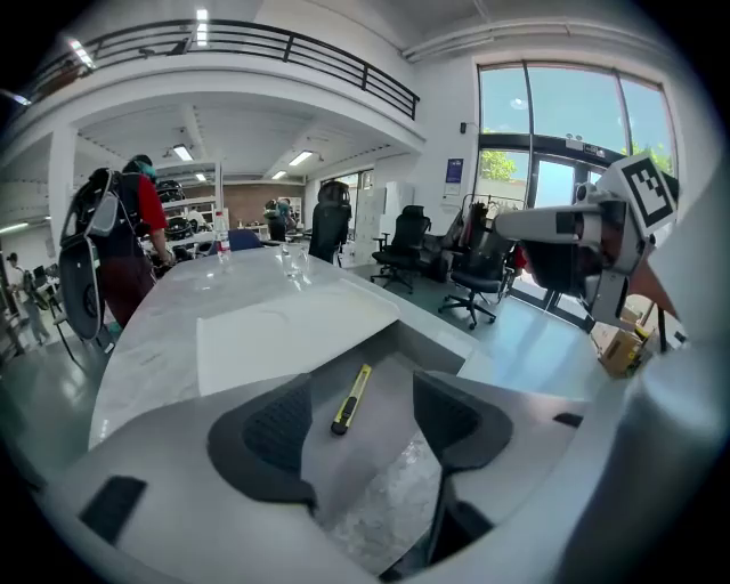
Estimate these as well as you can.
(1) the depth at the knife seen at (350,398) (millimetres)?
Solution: Depth: 175 millimetres.
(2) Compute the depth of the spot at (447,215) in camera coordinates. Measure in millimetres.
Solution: About 2795 millimetres.
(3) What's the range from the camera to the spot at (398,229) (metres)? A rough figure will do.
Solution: The depth is 2.43 metres.
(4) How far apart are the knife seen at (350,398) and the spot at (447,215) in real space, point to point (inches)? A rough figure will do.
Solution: ~133 inches
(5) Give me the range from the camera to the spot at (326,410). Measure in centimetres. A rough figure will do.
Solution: Approximately 17 centimetres.
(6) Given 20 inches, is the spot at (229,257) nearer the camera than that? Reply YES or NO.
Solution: NO
